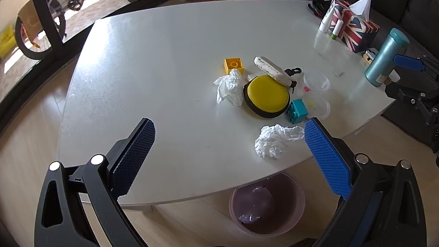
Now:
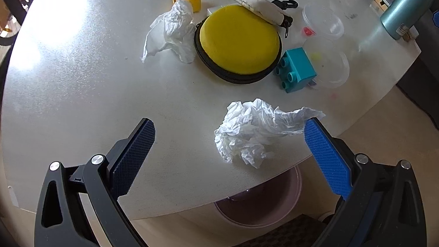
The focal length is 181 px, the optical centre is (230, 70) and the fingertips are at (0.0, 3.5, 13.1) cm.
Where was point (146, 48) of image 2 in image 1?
[219, 97]
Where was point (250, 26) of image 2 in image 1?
[274, 87]
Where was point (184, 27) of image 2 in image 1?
[238, 86]
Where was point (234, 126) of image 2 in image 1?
[266, 134]
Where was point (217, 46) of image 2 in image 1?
[257, 97]
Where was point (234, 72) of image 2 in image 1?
[265, 111]
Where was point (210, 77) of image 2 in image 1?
[250, 114]
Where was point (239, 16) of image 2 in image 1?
[267, 82]
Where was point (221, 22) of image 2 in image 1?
[258, 85]
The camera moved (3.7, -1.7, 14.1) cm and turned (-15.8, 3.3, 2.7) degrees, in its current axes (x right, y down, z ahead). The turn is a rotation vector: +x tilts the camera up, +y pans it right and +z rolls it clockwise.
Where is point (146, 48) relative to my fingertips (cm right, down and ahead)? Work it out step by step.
Same point in image 1: (219, 97)
Lens distortion: too large to triangulate
Depth: about 14.2 cm
Right of the camera: about -7.2 cm
Down from the camera: about -1.9 cm
From the fingertips = (right, down, depth) - fingertips = (-7.2, -1.9, 14.2) - (0.0, 3.5, 13.1) = (-7.2, -5.4, 1.1) cm
Between the fingers? no
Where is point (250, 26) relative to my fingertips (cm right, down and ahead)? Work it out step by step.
Same point in image 1: (274, 87)
Lens distortion: too large to triangulate
Depth: about 15.9 cm
Right of the camera: about 1.9 cm
Down from the camera: about -4.0 cm
From the fingertips = (right, down, depth) - fingertips = (1.9, -4.0, 15.9) - (0.0, 3.5, 13.1) = (1.9, -7.5, 2.8) cm
Between the fingers? no
